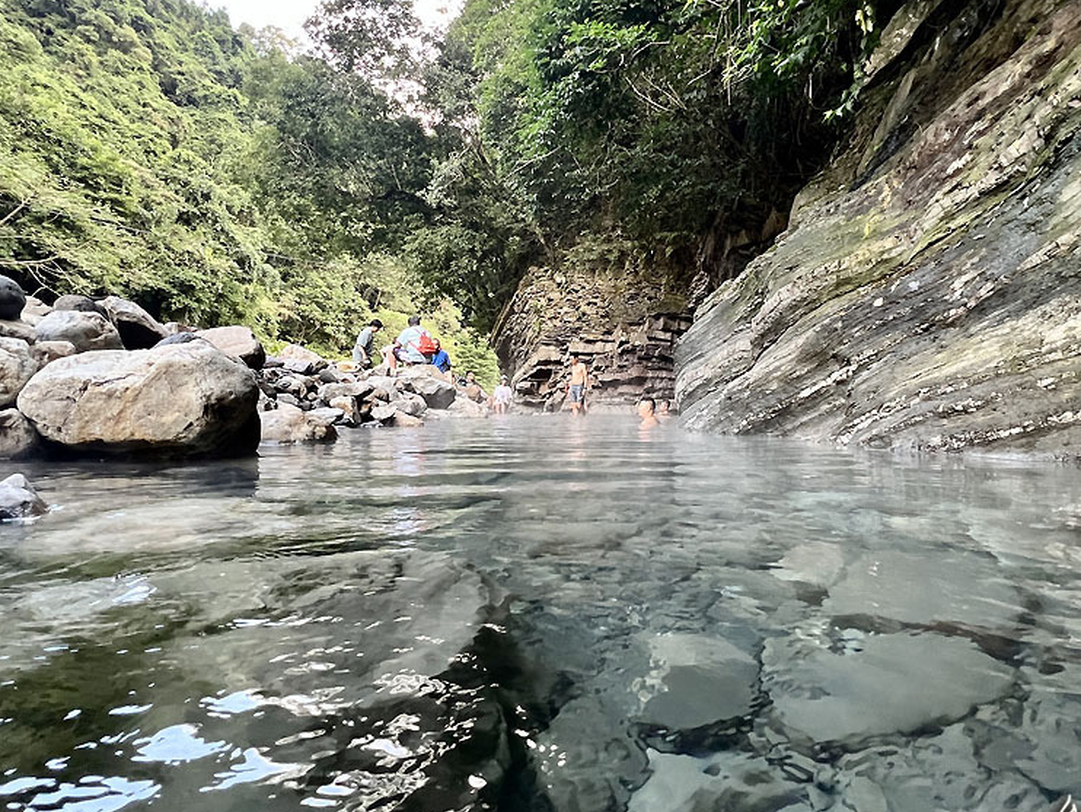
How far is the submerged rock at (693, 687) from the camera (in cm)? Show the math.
Opposite edges: (650, 676), (758, 676)
Physical size ≈ 17.5 cm
Apparent size = 758 − 650 = 108 px
Focal length ≈ 610 px
Distance = focal length × physical size ÷ apparent size = 610 × 17.5 ÷ 108 = 98.8 cm
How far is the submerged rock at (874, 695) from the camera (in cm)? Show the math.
Opposite edges: (770, 696), (1013, 678)
Physical size ≈ 37.9 cm
Apparent size = √((1013 − 770)² + (696 − 678)²) = 244 px
Distance = focal length × physical size ÷ apparent size = 610 × 37.9 ÷ 244 = 94.8 cm
